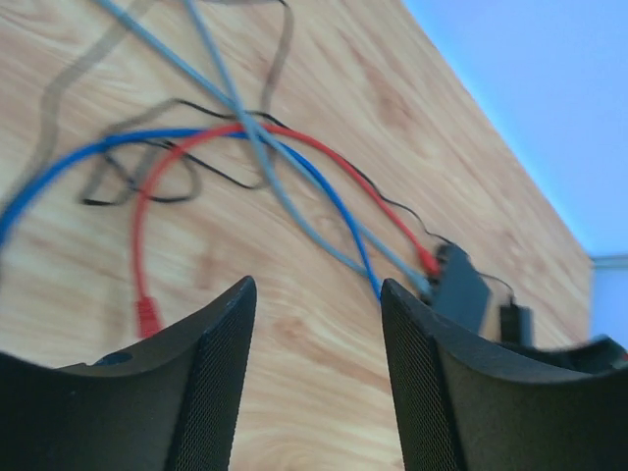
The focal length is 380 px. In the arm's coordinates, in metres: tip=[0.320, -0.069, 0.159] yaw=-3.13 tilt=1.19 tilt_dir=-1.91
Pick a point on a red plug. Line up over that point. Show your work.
Red plug: at (149, 323)
Where the gripper would land: (176, 301)
Error right in the picture ≈ -0.022 m
Error up in the picture ≈ -0.014 m
Picture right, in the arm's axes = (cos(yaw), sin(yaw)) = (cos(-3.13), sin(-3.13)) = (-1.000, -0.012)
Picture up, in the arm's axes = (-sin(yaw), cos(yaw)) = (0.012, -1.000)
Move = error right × picture right + error up × picture up = -0.022 × (-1.000, -0.012) + (-0.014) × (0.012, -1.000) = (0.022, 0.014) m
Goal = tip + move = (0.320, -0.069) + (0.022, 0.014) = (0.342, -0.055) m
Length of the move = √(0.022² + 0.014²) = 0.026 m
Lined up before moving (within 0.02 m)? 0.026 ≥ 0.02, so no
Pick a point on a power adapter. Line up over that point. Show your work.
Power adapter: at (461, 291)
Where the gripper would land: (176, 301)
Error right in the picture ≈ 0.316 m
Error up in the picture ≈ 0.019 m
Picture right, in the arm's axes = (cos(yaw), sin(yaw)) = (cos(-3.13), sin(-3.13)) = (-1.000, -0.012)
Picture up, in the arm's axes = (-sin(yaw), cos(yaw)) = (0.012, -1.000)
Move = error right × picture right + error up × picture up = 0.316 × (-1.000, -0.012) + 0.019 × (0.012, -1.000) = (-0.316, -0.023) m
Goal = tip + move = (0.320, -0.069) + (-0.316, -0.023) = (0.004, -0.092) m
Length of the move = √((-0.316)² + (-0.023)²) = 0.317 m
Lined up before moving (within 0.02 m)? 0.317 ≥ 0.02, so no
